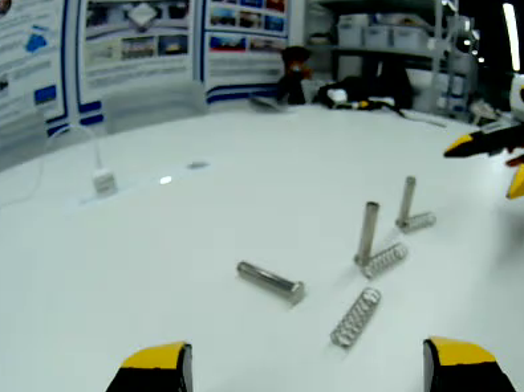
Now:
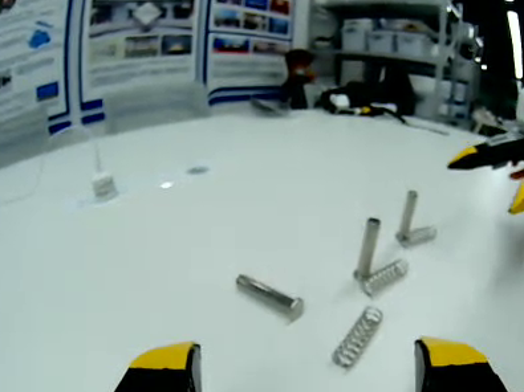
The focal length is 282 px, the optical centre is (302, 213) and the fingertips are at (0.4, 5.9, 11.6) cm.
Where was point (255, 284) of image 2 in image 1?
[256, 270]
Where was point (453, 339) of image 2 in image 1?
[461, 338]
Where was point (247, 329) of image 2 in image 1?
[247, 314]
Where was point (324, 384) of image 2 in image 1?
[323, 367]
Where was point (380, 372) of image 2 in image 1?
[380, 353]
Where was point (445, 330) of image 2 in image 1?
[446, 314]
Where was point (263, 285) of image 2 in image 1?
[264, 271]
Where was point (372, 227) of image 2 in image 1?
[371, 211]
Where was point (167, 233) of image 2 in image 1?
[167, 226]
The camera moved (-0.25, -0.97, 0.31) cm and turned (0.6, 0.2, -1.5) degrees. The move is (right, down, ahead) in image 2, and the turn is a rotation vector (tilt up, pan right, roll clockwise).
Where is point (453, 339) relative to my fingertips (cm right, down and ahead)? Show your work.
In image 1: (461, 338)
Lens distortion: too large to triangulate
Depth ~ 17.8 cm
Right of the camera ~ 11.5 cm
Down from the camera ~ 9.7 cm
From the fingertips = (right, down, depth) - fingertips = (11.5, 9.7, 17.8) - (0.4, 5.9, 11.6) = (11.1, 3.8, 6.2) cm
Between the fingers? no
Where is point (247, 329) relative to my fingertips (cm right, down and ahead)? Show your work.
In image 1: (247, 314)
Lens distortion: too large to triangulate
Depth ~ 18.5 cm
Right of the camera ~ -3.9 cm
Down from the camera ~ 8.2 cm
From the fingertips = (right, down, depth) - fingertips = (-3.9, 8.2, 18.5) - (0.4, 5.9, 11.6) = (-4.3, 2.3, 6.9) cm
Between the fingers? no
